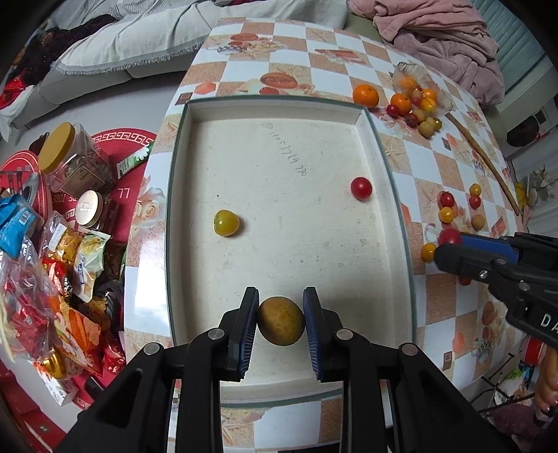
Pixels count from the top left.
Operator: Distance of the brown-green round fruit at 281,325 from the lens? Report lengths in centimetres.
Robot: I'd say 9.9 centimetres.
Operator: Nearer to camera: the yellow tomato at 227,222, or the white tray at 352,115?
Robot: The yellow tomato is closest.
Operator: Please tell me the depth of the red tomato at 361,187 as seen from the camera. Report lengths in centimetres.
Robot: Roughly 19.6 centimetres.
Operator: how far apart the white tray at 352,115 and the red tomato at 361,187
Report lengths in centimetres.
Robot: It's about 10.7 centimetres.
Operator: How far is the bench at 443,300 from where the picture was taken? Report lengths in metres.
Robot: Depth: 0.207 metres.
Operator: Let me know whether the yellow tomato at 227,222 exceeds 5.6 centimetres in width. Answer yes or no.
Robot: No.
